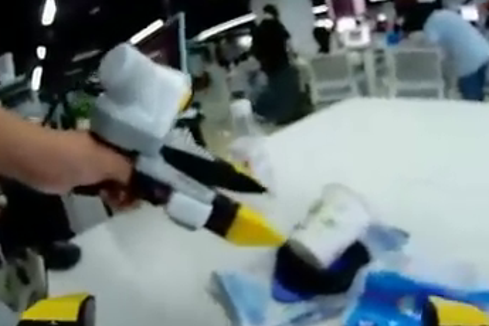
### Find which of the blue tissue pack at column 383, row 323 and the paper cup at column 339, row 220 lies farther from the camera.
the paper cup

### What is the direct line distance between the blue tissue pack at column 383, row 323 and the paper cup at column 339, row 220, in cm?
11.6cm

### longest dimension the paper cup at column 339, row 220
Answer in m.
0.088m

